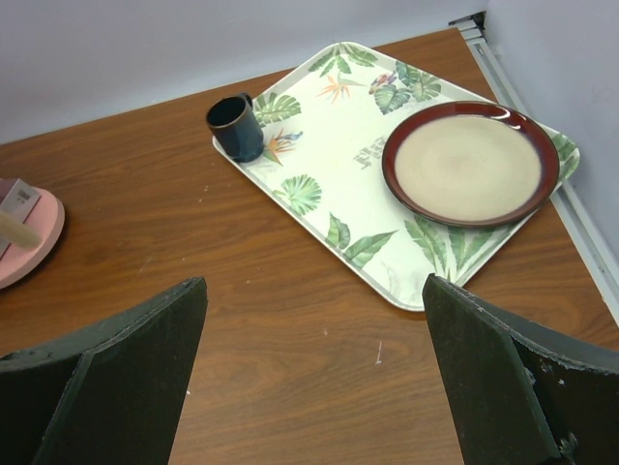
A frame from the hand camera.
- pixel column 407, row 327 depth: 397 mm
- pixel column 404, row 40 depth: 657 mm
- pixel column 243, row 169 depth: 564 mm
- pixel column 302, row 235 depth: 487 mm
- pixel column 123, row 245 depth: 547 mm
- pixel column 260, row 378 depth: 403 mm
